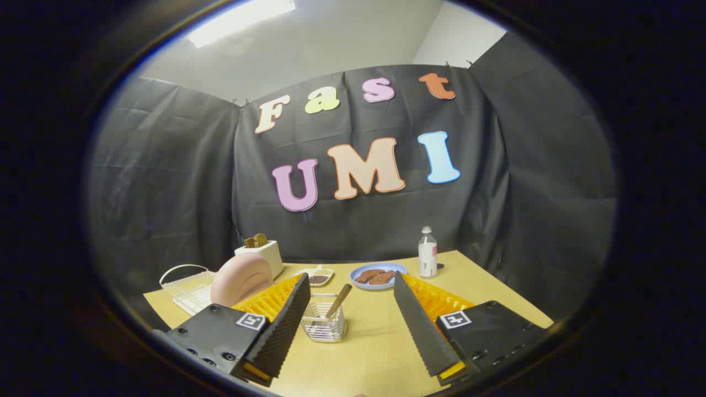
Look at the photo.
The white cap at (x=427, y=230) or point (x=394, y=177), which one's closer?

the white cap at (x=427, y=230)

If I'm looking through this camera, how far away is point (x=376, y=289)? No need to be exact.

20 inches

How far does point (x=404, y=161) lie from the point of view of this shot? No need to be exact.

34 inches

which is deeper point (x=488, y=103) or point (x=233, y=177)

point (x=233, y=177)

